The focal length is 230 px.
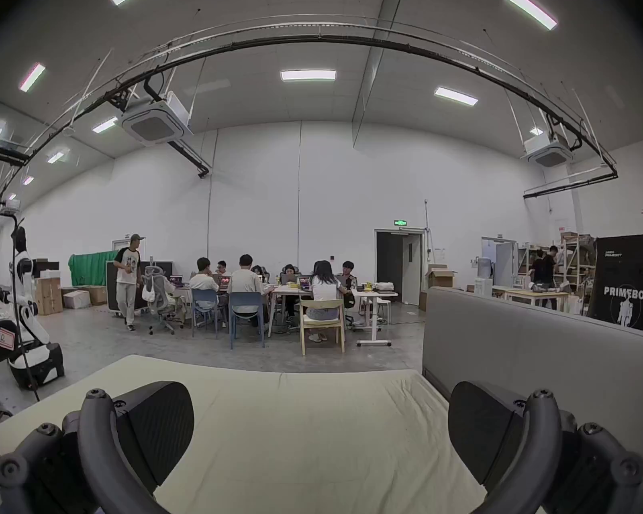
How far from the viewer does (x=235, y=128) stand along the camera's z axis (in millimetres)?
6125

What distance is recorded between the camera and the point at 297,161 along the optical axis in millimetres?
6138

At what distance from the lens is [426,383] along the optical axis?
3.290 ft

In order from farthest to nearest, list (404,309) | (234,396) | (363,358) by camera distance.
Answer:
(404,309)
(363,358)
(234,396)

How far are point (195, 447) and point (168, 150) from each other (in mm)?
8353

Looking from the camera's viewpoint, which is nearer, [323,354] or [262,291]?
[323,354]

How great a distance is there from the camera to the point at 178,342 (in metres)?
2.86

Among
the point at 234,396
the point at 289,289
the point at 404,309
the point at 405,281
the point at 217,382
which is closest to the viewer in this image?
the point at 234,396

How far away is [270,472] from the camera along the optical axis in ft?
1.54

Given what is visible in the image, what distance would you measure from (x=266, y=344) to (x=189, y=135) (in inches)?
142.38

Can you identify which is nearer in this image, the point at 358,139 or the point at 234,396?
the point at 234,396

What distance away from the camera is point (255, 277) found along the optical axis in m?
3.14

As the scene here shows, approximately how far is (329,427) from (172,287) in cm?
389.2

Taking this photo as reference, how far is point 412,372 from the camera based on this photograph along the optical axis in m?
1.17

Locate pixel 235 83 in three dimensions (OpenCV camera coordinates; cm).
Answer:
(-201.4, -422.5, 426.5)

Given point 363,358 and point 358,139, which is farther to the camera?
point 358,139

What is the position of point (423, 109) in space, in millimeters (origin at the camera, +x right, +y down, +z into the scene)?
(2820, -4196, 5184)

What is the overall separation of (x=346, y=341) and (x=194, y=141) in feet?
23.84

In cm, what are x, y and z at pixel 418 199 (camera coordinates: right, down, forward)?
(282.8, -173.1, 621.7)

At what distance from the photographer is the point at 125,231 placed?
5.84 m

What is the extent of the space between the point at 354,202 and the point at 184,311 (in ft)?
16.06

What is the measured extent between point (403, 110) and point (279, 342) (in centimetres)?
653.7

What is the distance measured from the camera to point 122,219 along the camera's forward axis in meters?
5.84
